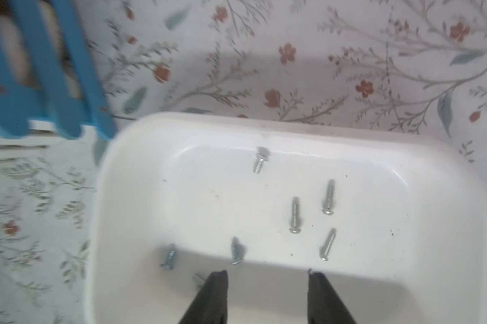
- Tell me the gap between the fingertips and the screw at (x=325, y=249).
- 5.1in.
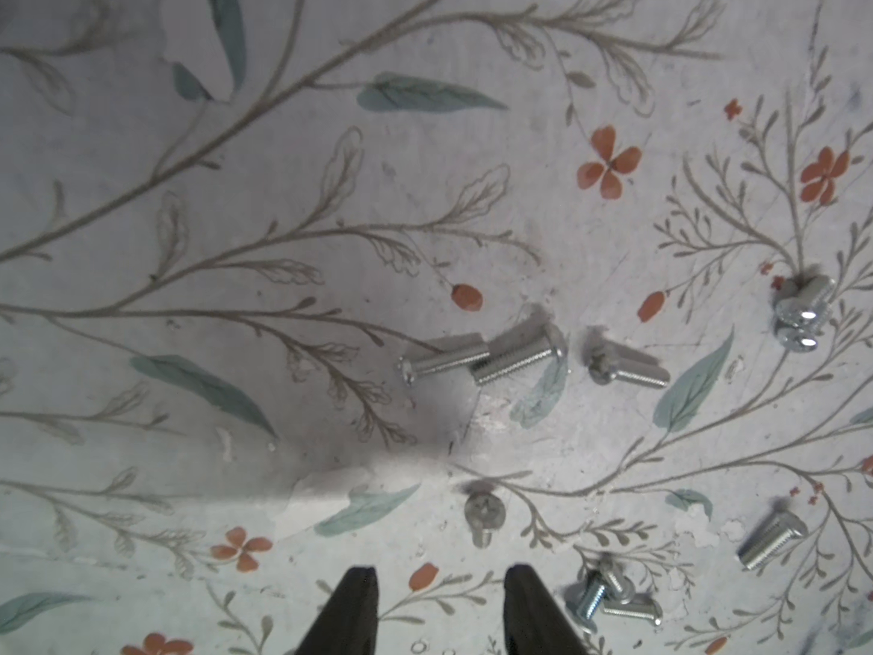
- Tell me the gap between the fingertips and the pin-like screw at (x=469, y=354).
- 2.1in.
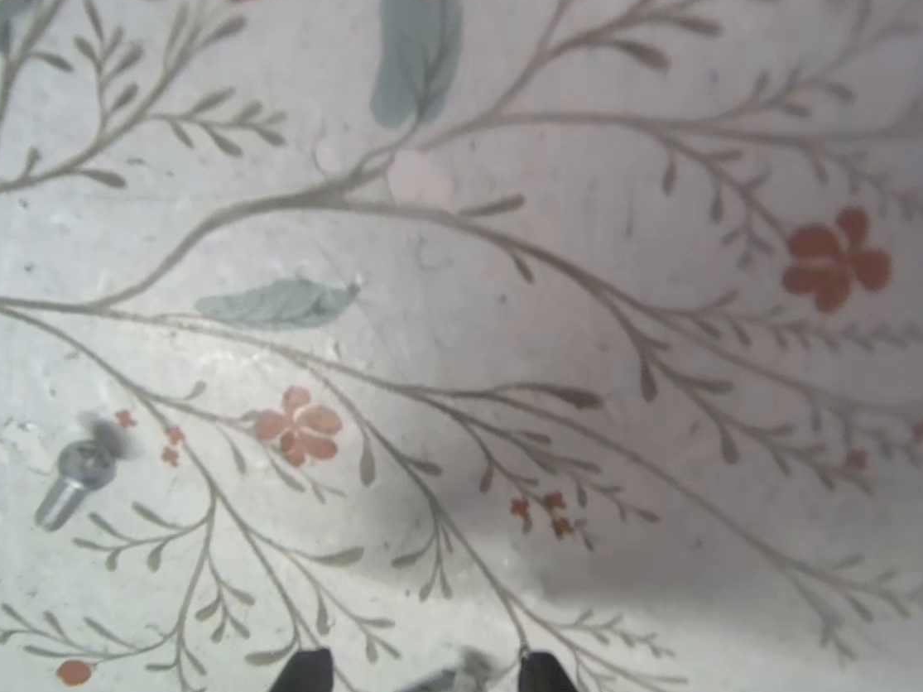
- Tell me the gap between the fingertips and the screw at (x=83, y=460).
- 2.9in.
